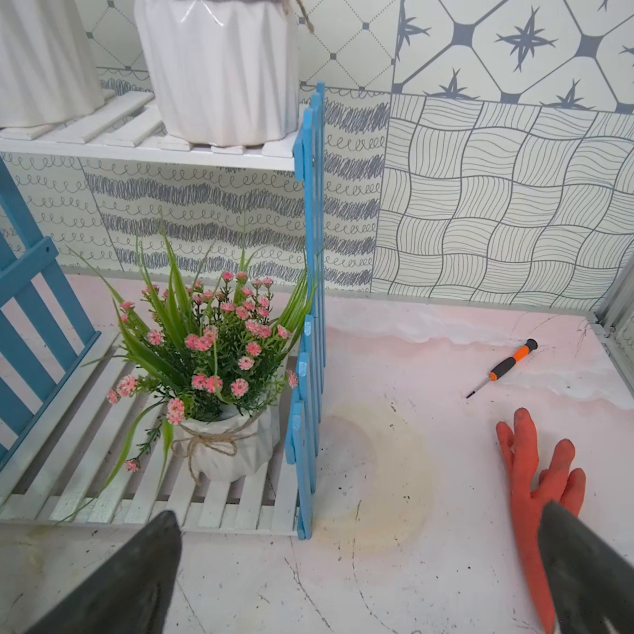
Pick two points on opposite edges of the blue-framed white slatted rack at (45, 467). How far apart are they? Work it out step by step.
Physical size ≈ 30.1 cm
Opposite edges: (69, 522), (85, 116)
Apparent size = √((85 − 69)² + (522 − 116)²) = 406 px
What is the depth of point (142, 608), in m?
0.082
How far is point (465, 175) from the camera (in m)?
0.485
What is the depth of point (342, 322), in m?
0.536
